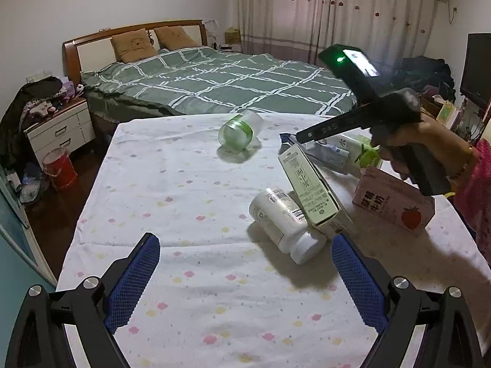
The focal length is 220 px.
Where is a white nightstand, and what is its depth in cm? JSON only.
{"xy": [69, 129], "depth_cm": 135.2}
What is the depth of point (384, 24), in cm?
190.2
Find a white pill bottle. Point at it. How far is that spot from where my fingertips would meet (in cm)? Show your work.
Where the fingertips would meet: pixel (241, 234), depth ~ 13.1 cm
White pill bottle: pixel (282, 219), depth ~ 21.5 cm
Forward = object depth - fingertip depth = 21.5 - 13.1 = 8.4 cm
Right of the fingertips ~ 3.9 cm
Down from the fingertips ~ 0.8 cm
Distance = sqrt(forward**2 + right**2 + down**2) = sqrt(8.4**2 + 3.9**2 + 0.8**2) = 9.3 cm
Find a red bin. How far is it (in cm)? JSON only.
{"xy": [57, 165], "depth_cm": 117.2}
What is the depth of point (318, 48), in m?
2.55
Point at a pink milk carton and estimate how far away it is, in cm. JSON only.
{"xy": [381, 193], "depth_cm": 25.5}
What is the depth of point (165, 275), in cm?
20.0
